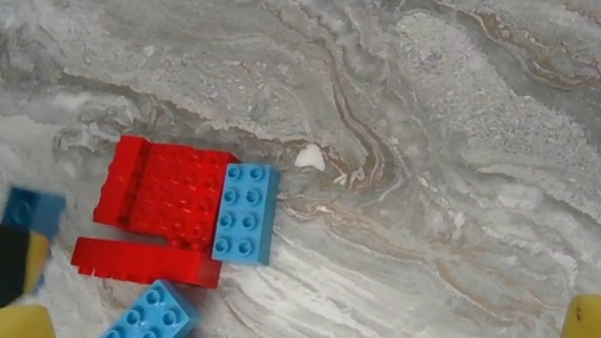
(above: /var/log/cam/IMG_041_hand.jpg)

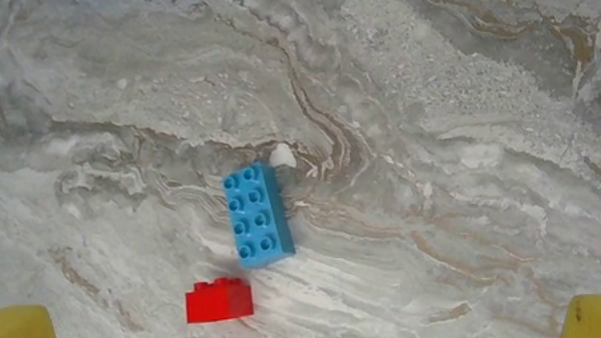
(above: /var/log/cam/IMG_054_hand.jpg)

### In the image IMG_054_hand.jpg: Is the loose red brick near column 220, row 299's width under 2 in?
Yes

